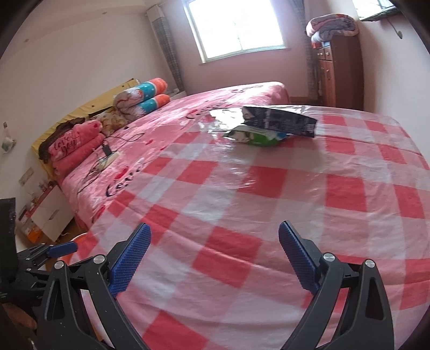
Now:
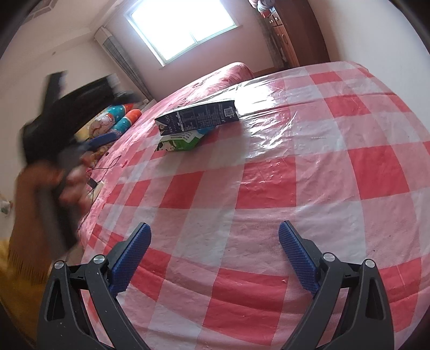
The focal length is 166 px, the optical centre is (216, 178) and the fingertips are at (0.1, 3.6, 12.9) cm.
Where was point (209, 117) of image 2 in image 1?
[293, 126]
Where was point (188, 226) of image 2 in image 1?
[279, 214]
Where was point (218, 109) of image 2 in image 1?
[303, 122]
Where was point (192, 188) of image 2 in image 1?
[278, 181]
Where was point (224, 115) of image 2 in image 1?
[305, 129]
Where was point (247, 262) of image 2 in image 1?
[339, 246]
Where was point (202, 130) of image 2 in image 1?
[280, 134]
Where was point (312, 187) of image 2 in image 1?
[375, 202]
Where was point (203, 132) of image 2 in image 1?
[281, 135]
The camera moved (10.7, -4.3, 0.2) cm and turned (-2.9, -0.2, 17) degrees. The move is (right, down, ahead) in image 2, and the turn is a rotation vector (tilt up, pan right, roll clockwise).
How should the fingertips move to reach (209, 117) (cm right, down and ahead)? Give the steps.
Match in image 1: (293, 126)
Lens distortion: too large to triangulate
Depth by eye ≈ 23.8 cm
Right of the camera ≈ -1.0 cm
Down from the camera ≈ -9.1 cm
From the fingertips = (right, down, depth) − fingertips = (-1.0, -9.1, 23.8) − (0.1, 3.6, 12.9) = (-1.1, -12.7, 10.9) cm
Between the fingers? no
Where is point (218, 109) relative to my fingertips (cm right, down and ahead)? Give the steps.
Match in image 1: (303, 122)
Lens distortion: too large to triangulate
Depth by eye ≈ 22.9 cm
Right of the camera ≈ 0.3 cm
Down from the camera ≈ -10.0 cm
From the fingertips = (right, down, depth) − fingertips = (0.3, -10.0, 22.9) − (0.1, 3.6, 12.9) = (0.2, -13.6, 10.0) cm
Between the fingers? no
